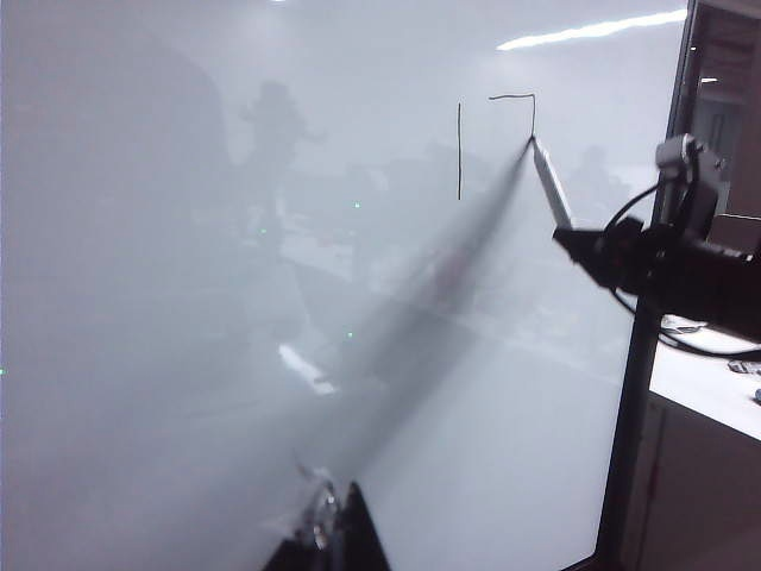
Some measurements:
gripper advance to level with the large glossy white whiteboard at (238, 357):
27.3 centimeters.
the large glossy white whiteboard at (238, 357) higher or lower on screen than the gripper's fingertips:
Higher.
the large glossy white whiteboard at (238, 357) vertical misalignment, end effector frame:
Down by 17.1 centimeters.
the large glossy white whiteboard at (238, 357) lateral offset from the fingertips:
Left by 11.1 centimeters.
